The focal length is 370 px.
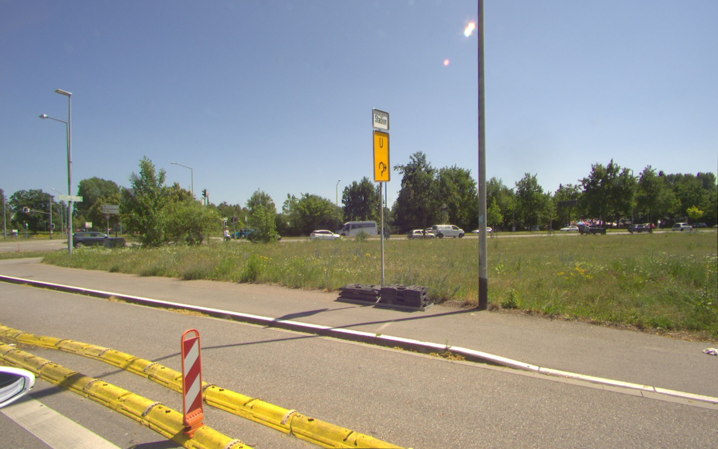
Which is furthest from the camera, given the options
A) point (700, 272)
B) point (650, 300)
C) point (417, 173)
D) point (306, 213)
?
point (306, 213)

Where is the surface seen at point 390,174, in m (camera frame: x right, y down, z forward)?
(0.62, -1.08, 7.28)

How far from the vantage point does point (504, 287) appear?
762 cm

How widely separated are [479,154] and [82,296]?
9622mm

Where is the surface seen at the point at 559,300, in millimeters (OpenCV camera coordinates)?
(3662, 1210, 6724)

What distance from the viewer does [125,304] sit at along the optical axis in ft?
26.0

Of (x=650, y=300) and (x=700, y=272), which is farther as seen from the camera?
(x=700, y=272)

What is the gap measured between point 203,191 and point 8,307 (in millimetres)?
37931

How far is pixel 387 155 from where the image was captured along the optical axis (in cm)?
718

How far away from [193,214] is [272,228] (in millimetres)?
8179

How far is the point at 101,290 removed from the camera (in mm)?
9187

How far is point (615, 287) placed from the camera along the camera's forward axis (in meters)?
7.02

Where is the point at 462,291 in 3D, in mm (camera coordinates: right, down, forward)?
(2118, 1179, 7532)

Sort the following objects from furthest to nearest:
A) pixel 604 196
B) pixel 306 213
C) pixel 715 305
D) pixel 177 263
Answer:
pixel 306 213 > pixel 604 196 > pixel 177 263 > pixel 715 305

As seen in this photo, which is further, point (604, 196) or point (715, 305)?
point (604, 196)

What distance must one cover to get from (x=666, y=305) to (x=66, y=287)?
1370cm

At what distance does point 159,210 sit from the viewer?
24.5 m

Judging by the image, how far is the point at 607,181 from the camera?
173ft

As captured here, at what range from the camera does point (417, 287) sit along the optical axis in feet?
22.1

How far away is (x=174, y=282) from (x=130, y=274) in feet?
9.55

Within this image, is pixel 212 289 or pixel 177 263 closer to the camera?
pixel 212 289

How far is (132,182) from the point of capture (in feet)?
77.8

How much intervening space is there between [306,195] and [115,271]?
5520cm
